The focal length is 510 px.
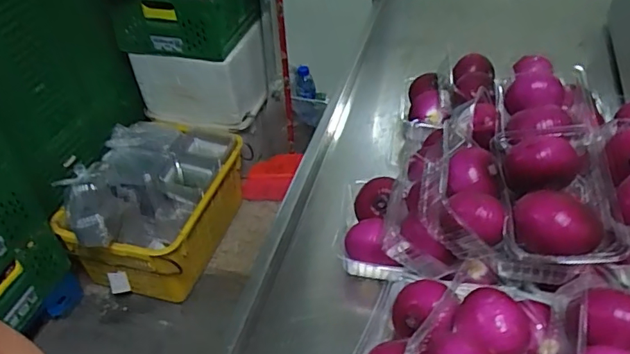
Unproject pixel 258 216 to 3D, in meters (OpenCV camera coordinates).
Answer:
(-0.206, 0.143, 1.840)

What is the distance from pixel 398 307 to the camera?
638mm

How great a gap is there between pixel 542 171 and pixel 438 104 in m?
0.336

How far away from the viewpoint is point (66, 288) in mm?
1479

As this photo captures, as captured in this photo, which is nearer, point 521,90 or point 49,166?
point 521,90

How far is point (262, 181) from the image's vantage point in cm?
185.0

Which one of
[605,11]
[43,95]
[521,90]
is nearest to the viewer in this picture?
[521,90]

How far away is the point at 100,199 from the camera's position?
1365mm

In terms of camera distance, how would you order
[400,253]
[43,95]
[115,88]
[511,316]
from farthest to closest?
[115,88] → [43,95] → [400,253] → [511,316]

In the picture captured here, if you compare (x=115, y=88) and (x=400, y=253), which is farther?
(x=115, y=88)

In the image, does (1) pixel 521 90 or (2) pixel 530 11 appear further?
(2) pixel 530 11

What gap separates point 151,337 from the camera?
4.851ft

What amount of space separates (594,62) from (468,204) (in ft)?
4.122

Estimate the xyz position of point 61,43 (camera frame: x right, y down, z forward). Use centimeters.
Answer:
(-67.4, -35.4, 134.6)

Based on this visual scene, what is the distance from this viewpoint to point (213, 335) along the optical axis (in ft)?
4.827

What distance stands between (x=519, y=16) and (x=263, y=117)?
88.4 centimetres

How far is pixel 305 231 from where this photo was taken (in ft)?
2.463

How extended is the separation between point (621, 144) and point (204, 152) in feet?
4.038

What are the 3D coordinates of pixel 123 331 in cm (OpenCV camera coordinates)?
(-56.6, 45.6, 149.6)

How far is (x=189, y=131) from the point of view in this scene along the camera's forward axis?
5.613 feet

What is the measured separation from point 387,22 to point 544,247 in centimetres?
121.8

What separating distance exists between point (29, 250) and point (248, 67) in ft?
2.811

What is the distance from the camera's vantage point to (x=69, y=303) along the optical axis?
1.515 meters
